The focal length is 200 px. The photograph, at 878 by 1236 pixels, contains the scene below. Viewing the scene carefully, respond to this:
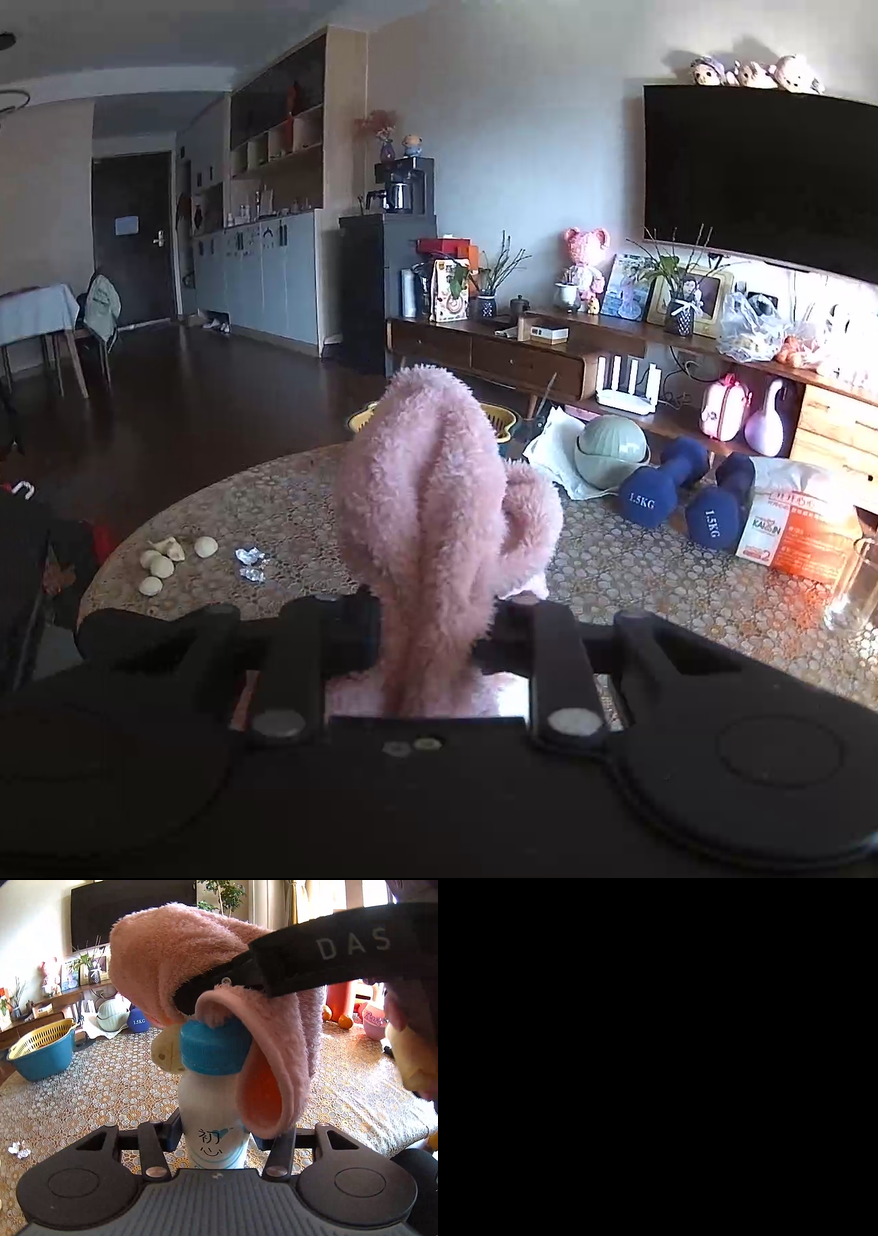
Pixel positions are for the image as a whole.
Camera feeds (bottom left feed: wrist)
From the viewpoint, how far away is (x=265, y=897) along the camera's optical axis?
1337 millimetres

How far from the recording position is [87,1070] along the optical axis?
1.161 feet

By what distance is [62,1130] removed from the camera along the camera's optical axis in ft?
0.727

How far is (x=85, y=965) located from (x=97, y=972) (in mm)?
187

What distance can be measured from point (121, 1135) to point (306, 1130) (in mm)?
91

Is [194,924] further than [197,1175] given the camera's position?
Yes

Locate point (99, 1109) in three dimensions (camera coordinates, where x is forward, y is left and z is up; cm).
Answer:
(26.5, 17.5, -7.0)

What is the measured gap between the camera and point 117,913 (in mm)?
1307

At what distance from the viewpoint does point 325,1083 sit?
31.3 centimetres

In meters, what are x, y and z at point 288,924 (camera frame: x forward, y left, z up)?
(1.372, -0.605, 1.157)

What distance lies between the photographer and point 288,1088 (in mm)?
75

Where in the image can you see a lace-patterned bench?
[95, 1088]

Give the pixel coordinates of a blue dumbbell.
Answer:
(137, 1021)

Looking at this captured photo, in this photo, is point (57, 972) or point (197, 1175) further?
point (57, 972)

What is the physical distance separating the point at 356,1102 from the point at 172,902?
1.979 metres

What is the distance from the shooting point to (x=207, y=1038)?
0.091 metres

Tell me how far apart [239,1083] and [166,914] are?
98mm

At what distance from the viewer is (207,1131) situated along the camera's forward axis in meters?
0.108

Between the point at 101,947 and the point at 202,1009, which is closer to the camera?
the point at 202,1009
